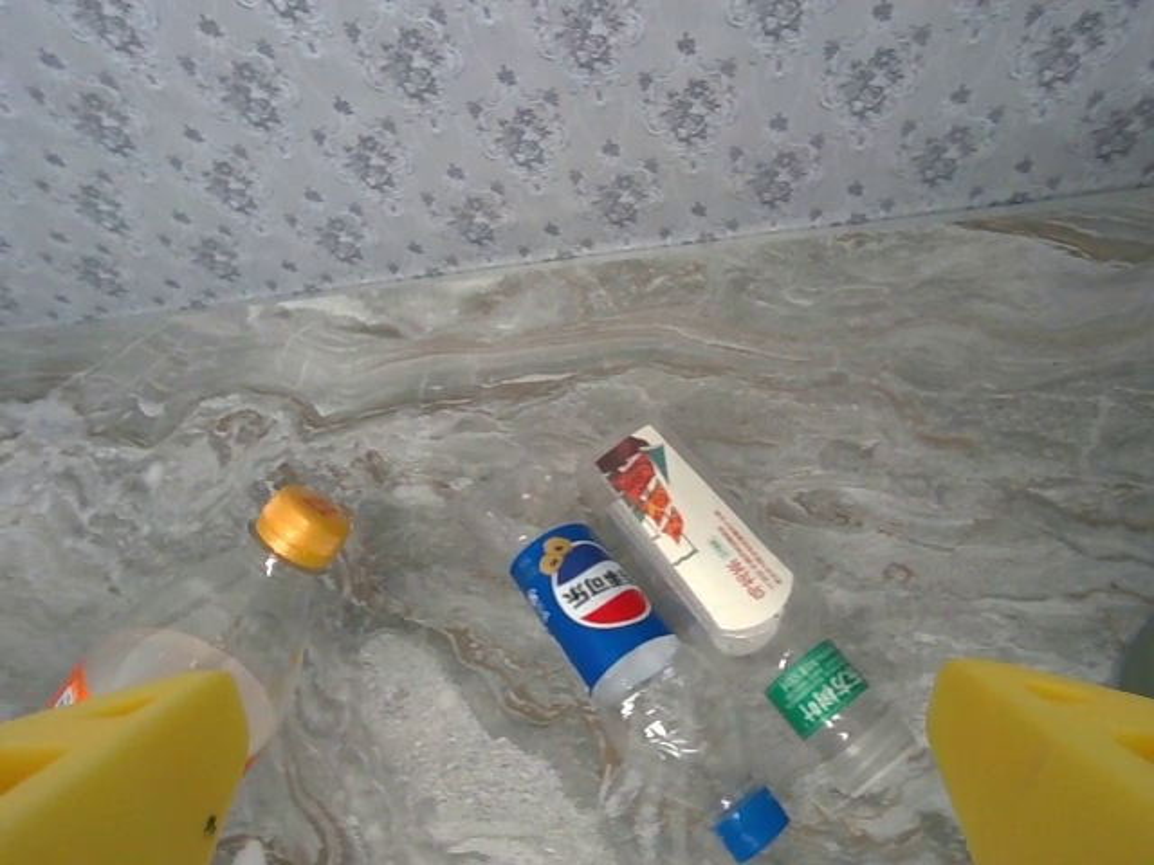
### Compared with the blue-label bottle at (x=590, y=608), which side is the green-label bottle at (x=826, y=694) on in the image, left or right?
Right

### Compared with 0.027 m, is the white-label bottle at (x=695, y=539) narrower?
Nope

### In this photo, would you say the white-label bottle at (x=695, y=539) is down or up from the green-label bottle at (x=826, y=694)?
Up

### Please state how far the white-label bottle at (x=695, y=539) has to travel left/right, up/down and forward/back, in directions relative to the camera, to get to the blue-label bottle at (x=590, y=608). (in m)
Left: 0.051 m, down: 0.032 m and back: 0.005 m

